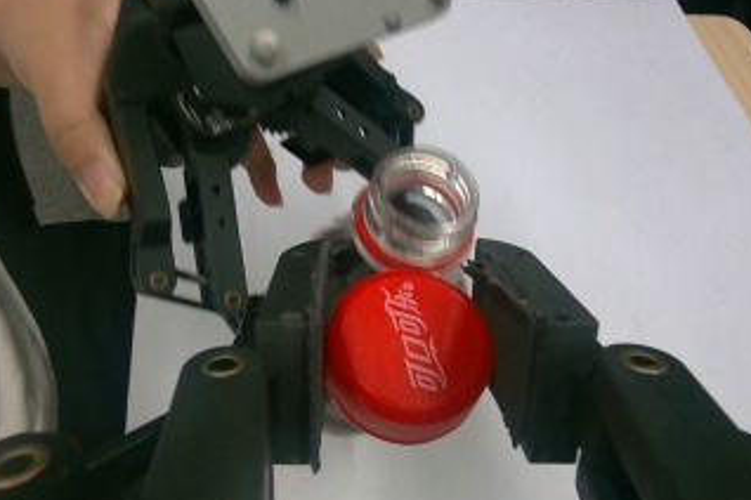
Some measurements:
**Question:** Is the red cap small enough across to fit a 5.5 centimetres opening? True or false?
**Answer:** true

